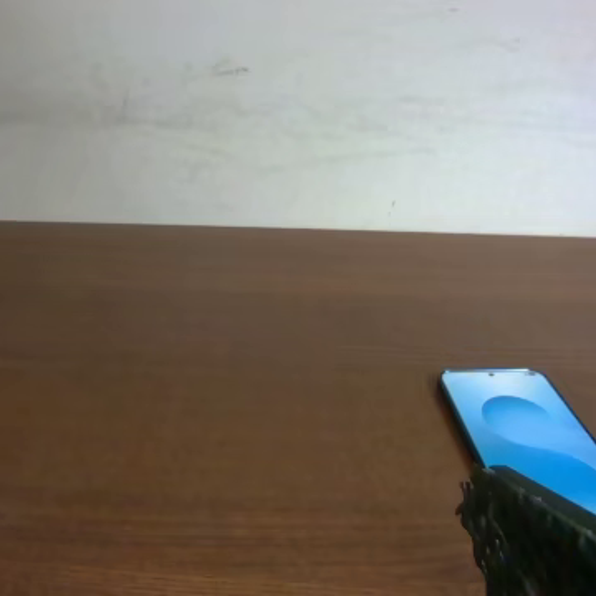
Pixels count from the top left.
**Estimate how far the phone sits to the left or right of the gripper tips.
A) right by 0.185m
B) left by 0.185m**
A

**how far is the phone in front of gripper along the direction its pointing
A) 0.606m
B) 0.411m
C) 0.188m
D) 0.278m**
C

